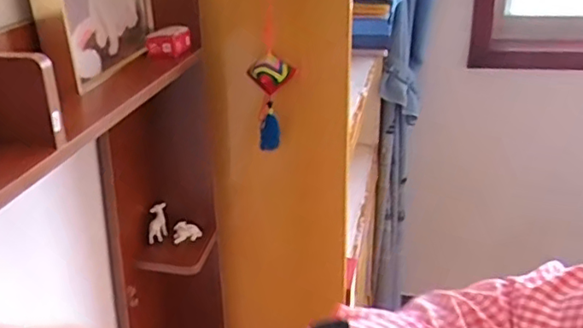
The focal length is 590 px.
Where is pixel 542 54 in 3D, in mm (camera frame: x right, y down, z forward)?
(609, -266, 1492)

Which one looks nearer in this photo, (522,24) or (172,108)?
(172,108)

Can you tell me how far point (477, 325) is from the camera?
32.9 cm

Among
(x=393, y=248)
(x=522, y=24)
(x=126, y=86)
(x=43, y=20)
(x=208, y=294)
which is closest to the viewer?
(x=43, y=20)

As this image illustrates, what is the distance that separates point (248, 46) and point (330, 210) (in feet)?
0.91

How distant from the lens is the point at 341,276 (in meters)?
0.94

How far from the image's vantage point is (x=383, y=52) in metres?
1.37

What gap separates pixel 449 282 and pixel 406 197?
44.6cm

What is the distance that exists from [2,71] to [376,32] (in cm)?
100.2

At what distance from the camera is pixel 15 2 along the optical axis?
21.47 inches

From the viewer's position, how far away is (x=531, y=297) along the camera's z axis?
0.33m

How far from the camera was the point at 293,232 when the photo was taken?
91.9 centimetres

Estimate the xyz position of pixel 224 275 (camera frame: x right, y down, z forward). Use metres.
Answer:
(-0.110, 0.182, 0.950)

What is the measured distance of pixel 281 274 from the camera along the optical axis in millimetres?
948

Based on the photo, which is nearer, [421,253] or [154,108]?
[154,108]

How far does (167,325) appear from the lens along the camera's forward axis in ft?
3.18

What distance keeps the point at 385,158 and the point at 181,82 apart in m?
0.95

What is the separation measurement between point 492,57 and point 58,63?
1.32 metres

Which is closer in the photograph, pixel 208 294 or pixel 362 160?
pixel 208 294

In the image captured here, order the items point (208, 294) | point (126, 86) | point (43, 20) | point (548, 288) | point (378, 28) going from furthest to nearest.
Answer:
1. point (378, 28)
2. point (208, 294)
3. point (126, 86)
4. point (43, 20)
5. point (548, 288)

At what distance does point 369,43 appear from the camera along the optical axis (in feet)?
4.35

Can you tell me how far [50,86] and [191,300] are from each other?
598mm

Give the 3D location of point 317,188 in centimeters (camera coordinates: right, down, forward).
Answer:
(3.7, 3.6, 87.0)
